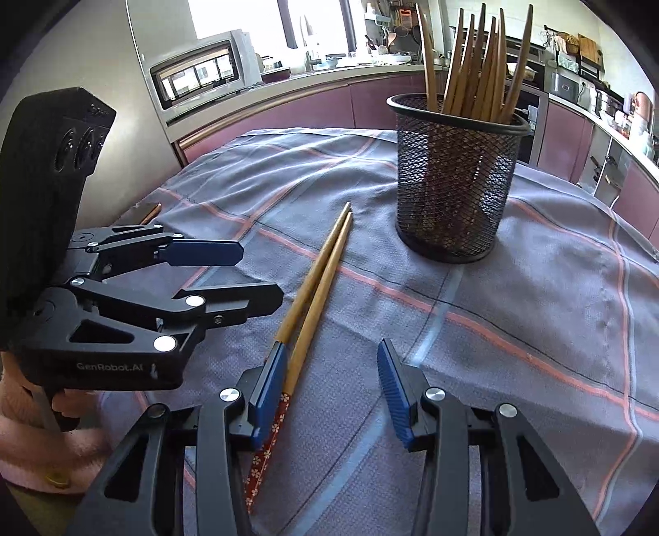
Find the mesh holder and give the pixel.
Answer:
[453,186]

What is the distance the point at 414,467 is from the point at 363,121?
120.9cm

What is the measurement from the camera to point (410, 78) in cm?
109.8

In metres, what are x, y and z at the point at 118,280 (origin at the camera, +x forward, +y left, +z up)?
(0.206, 0.234, 0.006)

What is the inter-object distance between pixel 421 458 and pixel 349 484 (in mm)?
35

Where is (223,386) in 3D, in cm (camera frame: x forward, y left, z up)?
(12.5, 6.0, -5.7)

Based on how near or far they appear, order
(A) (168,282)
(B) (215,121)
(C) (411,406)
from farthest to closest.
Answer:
(B) (215,121), (A) (168,282), (C) (411,406)

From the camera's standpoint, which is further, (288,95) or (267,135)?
(288,95)

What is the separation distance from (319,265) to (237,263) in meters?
0.060

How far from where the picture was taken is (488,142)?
9.1cm

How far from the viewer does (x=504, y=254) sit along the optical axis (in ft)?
0.502

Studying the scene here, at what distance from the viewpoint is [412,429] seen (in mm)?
67

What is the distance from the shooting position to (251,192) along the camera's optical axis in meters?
0.250

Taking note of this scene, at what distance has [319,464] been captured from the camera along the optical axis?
9.5 cm

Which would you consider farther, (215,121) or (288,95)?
(288,95)

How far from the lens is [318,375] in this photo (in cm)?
12.4

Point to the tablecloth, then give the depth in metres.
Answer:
[536, 313], 0.118 metres

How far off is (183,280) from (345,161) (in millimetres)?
210

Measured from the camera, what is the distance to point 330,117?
807mm
